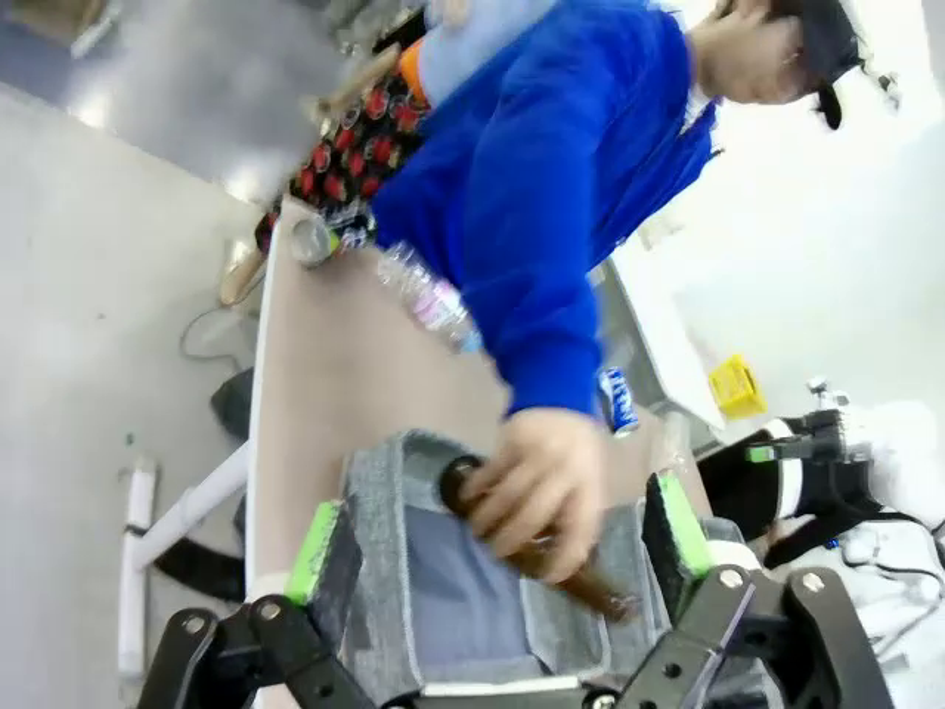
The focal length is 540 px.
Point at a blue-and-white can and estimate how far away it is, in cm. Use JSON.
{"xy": [614, 392], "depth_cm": 102.3}
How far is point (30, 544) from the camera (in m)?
0.79
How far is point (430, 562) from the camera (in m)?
0.50
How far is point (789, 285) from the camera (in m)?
2.42
